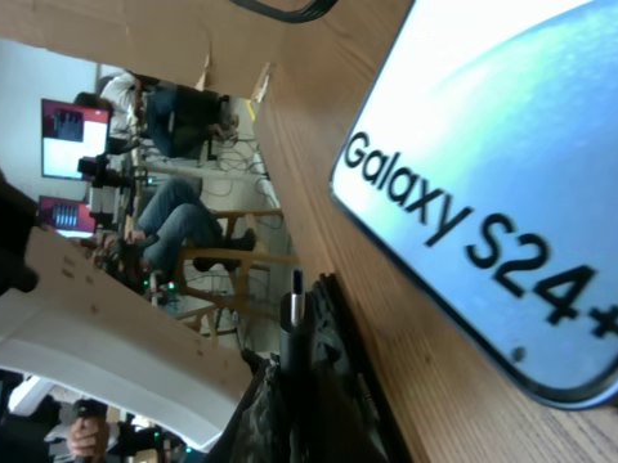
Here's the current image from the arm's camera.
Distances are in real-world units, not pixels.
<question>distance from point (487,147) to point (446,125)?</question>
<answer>1.1 centimeters</answer>
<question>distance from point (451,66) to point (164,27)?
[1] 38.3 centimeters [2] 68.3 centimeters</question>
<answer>[2]</answer>
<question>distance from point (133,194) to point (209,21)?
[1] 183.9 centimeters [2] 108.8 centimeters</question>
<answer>[1]</answer>
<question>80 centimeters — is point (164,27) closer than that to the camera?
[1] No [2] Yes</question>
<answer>[2]</answer>
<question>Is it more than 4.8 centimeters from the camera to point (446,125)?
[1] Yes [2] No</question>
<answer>[1]</answer>
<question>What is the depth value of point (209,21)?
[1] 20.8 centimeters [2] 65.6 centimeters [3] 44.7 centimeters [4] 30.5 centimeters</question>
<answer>[2]</answer>
